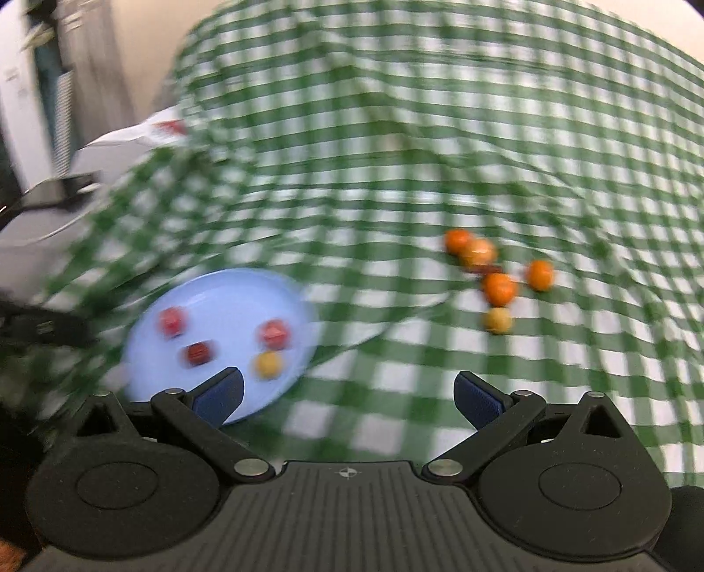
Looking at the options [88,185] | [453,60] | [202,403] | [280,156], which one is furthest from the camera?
[280,156]

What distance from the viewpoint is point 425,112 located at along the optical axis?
0.491 m

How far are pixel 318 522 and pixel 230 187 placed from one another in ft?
2.012

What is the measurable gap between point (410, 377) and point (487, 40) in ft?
1.999

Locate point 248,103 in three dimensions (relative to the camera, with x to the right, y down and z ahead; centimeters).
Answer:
(-20.3, -38.8, 56.1)

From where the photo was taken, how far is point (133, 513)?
37 millimetres

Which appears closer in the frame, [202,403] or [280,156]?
[202,403]

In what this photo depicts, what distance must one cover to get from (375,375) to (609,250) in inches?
15.37

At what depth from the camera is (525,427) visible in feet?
0.228

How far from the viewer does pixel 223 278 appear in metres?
0.369

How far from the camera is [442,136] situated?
477 mm

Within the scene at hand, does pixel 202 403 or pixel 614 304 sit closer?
pixel 202 403

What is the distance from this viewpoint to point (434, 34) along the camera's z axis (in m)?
0.455

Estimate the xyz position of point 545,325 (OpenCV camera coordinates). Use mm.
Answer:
(209, 32, 307)

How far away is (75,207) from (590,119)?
0.855 metres

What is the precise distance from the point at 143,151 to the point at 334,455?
51.1 centimetres

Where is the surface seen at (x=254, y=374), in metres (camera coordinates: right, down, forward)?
(-0.088, 0.073, 0.289)

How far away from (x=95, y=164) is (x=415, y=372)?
0.553 metres

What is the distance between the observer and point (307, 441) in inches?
9.62

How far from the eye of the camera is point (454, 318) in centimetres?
32.9

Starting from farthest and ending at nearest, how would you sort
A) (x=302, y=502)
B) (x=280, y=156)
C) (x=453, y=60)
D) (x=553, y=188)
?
(x=280, y=156) > (x=453, y=60) > (x=553, y=188) > (x=302, y=502)

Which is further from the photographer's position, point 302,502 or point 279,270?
point 279,270

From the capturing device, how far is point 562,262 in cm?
37.5
